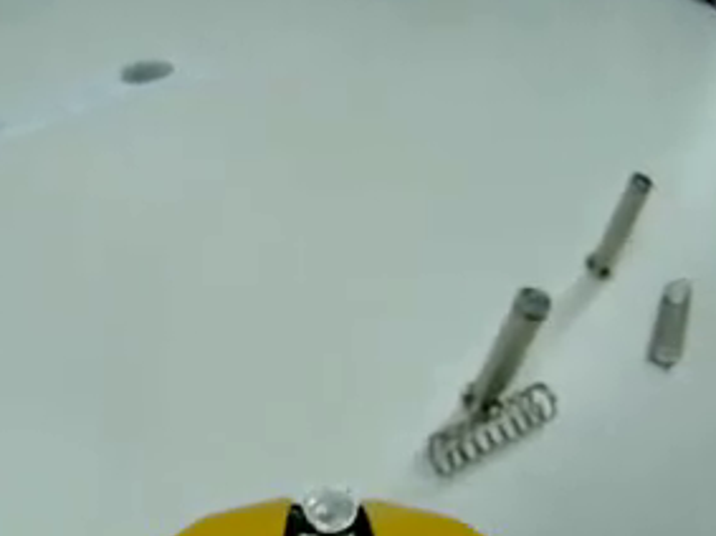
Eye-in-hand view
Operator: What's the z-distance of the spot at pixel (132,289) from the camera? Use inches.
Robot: 8.5 inches from the camera.
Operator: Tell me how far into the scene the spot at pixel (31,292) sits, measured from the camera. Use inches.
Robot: Estimated at 8.1 inches.
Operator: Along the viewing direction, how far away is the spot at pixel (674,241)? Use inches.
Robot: I'd say 11.6 inches.
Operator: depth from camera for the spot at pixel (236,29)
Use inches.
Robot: About 17.7 inches from the camera.
